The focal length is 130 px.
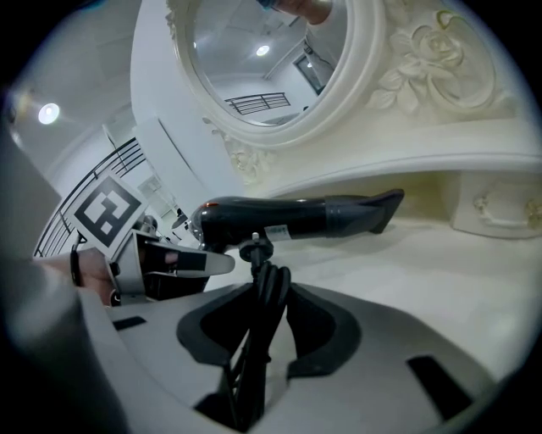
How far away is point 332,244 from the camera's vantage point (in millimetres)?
172

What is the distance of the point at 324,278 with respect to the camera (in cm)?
14.1

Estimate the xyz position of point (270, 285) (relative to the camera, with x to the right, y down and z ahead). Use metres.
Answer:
(-0.001, 0.055, 0.099)

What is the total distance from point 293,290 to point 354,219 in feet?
0.289

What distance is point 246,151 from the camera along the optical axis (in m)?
0.365

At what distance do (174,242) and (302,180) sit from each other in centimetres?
288.4

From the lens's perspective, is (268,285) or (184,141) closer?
(268,285)

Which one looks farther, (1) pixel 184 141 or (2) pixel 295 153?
(1) pixel 184 141

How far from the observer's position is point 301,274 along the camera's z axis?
0.540 feet

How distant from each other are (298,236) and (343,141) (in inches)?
7.53

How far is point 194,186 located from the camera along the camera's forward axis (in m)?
0.962

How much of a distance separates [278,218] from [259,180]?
0.327 meters

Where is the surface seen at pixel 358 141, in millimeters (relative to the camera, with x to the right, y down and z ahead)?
(144, -128, 169)

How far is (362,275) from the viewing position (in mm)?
115

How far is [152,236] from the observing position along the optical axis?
10.7 cm

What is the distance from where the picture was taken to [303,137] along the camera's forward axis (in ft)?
0.730

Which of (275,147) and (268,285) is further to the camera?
(275,147)
